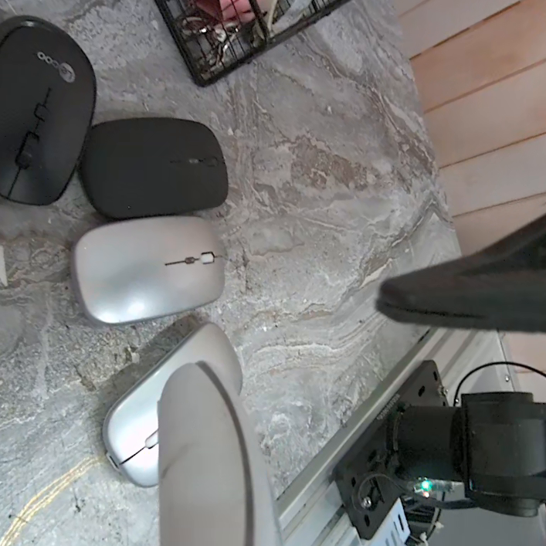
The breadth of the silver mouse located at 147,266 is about 55 mm.
